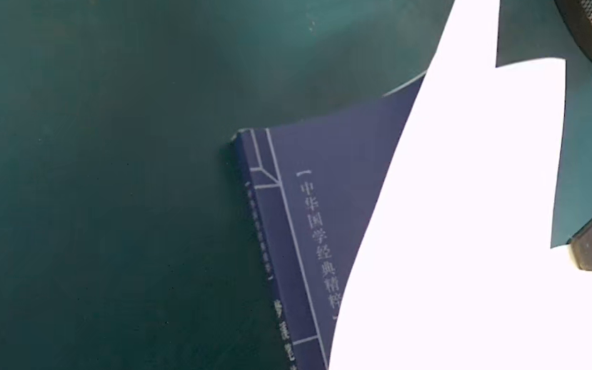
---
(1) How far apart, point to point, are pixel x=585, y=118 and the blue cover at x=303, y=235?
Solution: roughly 31.0 cm
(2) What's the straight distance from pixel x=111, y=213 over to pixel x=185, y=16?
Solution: roughly 6.5 cm
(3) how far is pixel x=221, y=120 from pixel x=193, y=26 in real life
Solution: roughly 2.9 cm
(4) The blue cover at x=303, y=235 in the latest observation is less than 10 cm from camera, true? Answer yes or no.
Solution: no
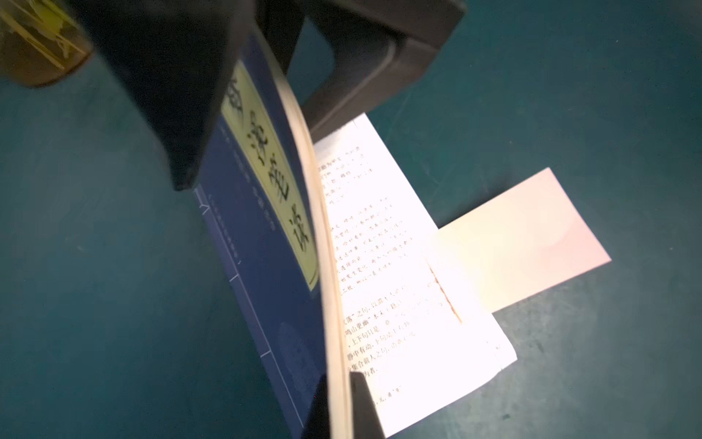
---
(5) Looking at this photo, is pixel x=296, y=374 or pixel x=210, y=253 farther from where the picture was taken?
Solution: pixel x=210, y=253
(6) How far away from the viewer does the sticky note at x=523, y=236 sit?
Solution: roughly 14.0 cm
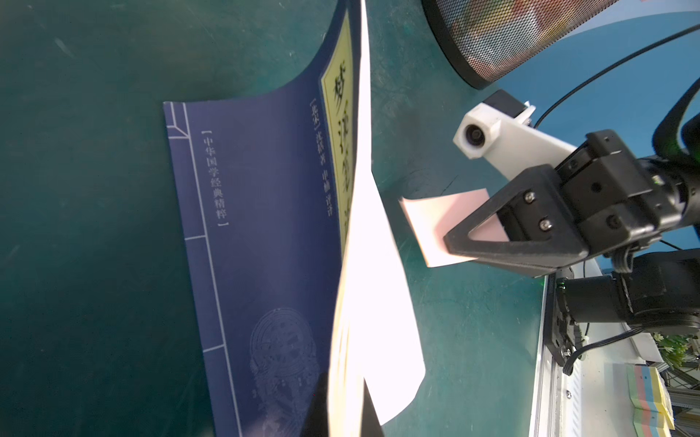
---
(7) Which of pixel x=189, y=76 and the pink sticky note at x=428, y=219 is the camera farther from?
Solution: the pink sticky note at x=428, y=219
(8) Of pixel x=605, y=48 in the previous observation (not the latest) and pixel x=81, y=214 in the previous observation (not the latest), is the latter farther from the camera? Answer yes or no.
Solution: yes
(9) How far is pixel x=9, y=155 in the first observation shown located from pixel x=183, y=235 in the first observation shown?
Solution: roughly 4.2 cm
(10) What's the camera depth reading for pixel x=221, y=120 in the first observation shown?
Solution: roughly 16.3 cm
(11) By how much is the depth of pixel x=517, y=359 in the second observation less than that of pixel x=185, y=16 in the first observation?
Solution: 3.4 cm
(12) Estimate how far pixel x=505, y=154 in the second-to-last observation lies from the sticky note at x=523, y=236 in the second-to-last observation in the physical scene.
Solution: roughly 4.8 cm
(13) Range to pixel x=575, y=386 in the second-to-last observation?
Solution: roughly 12.7 cm
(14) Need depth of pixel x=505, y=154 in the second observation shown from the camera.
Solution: roughly 15.1 cm
